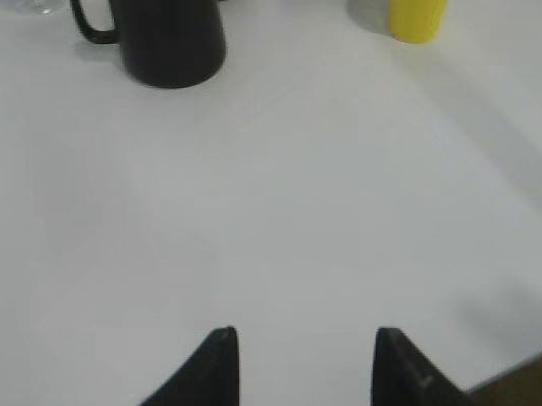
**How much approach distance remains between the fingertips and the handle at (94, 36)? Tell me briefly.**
14.0in more.

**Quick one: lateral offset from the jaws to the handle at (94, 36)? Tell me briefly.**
6.7in to the left, roughly.

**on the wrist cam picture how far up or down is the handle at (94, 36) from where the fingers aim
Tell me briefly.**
About 2.9in up.

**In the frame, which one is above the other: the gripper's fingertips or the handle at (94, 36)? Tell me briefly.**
The handle at (94, 36) appears above the gripper's fingertips in the frame.

